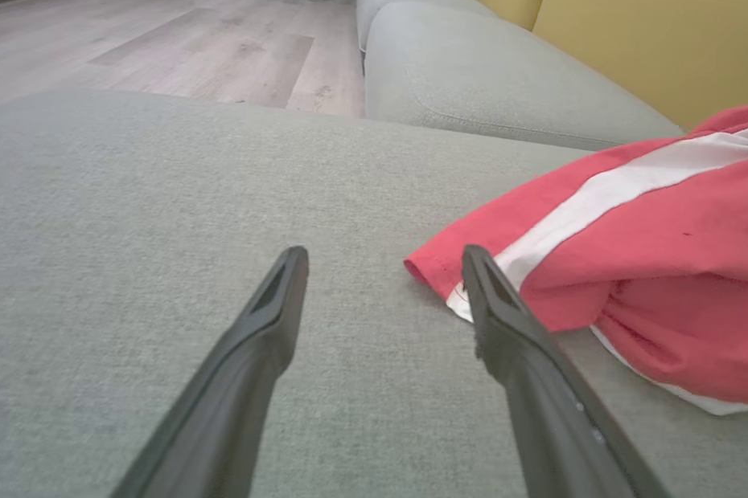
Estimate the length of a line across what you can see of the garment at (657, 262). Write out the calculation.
Real span ≈ 15.8 cm
Opposite edges: (619, 146), (706, 410)
Apparent span = sqrt((706 - 619)^2 + (410 - 146)^2) = 278 px
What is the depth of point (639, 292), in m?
0.195
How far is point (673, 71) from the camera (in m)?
0.815
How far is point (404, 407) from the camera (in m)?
0.165
